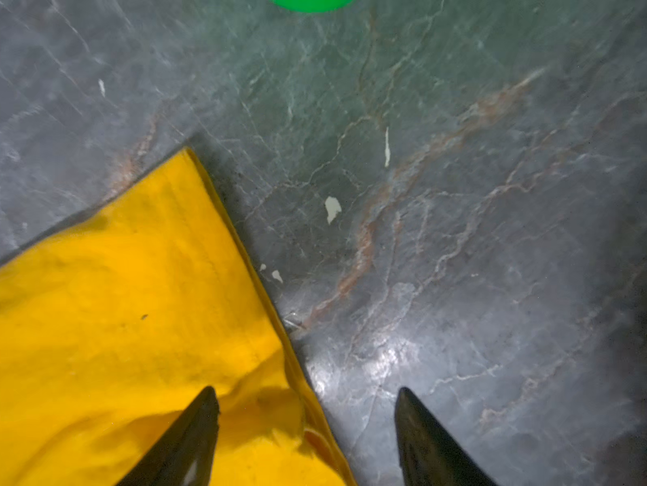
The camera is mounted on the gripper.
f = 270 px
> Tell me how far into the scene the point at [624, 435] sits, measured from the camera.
13.5 centimeters
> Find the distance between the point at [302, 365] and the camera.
13.0 centimeters
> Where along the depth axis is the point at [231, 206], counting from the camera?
12.2 centimeters
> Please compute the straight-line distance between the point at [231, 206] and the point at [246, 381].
7.8 centimeters
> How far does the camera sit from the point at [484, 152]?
12.0 centimeters
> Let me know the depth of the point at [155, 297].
12.4 centimeters
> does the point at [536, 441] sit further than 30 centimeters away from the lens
no
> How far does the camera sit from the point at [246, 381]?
13.0 centimeters
